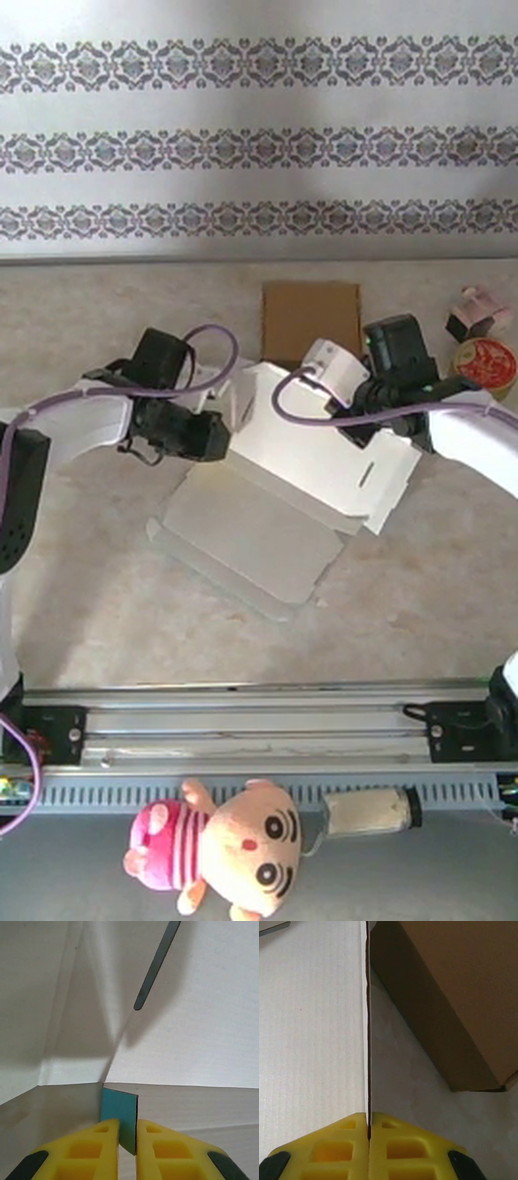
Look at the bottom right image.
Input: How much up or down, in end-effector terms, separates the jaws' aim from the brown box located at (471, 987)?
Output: Moving 1.1 inches up aligns it.
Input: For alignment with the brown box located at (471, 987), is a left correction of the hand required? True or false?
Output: false
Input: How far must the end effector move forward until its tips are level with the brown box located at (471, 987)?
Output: Looks like 3.9 inches.
